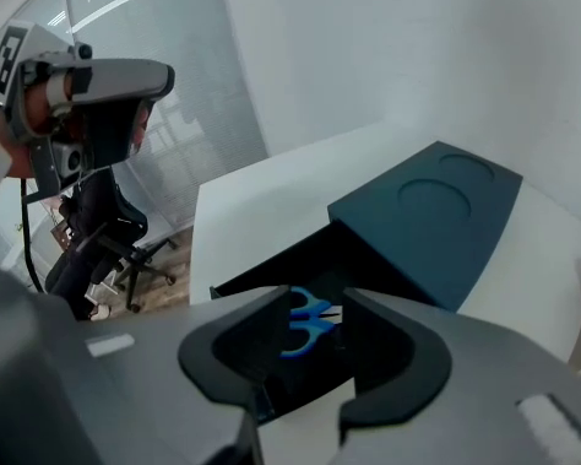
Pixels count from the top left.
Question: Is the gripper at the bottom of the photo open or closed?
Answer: It is open, with a gap between its two dark fingertips.

Question: Let me know the depth of the scissors at (304, 322). [centimeters] Number only.
Answer: 17.5

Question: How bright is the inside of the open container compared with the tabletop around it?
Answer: The inside of the container is very dark, while the tabletop around it is much brighter.

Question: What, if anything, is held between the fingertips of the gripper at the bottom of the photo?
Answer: Nothing clearly visible

